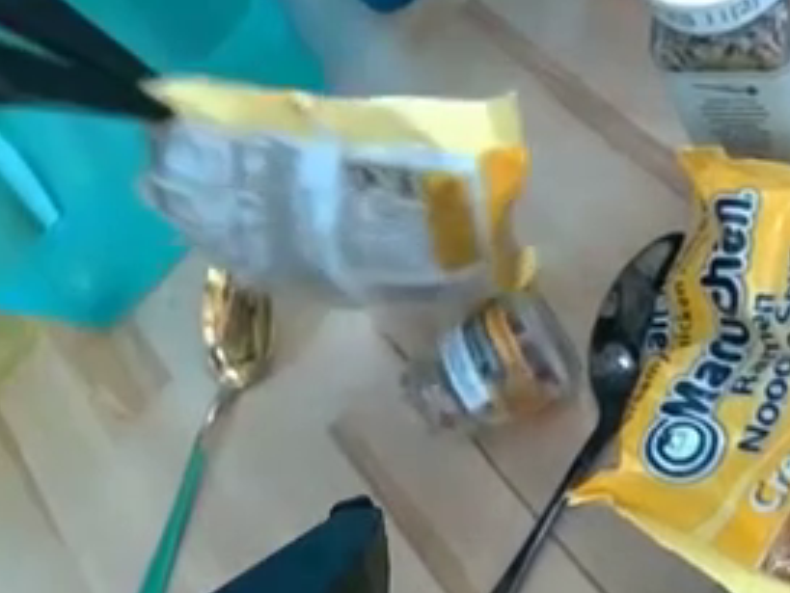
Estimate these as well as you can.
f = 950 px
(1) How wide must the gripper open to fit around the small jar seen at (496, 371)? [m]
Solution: About 0.041 m.
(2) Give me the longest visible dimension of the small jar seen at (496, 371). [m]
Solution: Estimated 0.058 m.
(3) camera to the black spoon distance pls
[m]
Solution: It's about 0.323 m away.
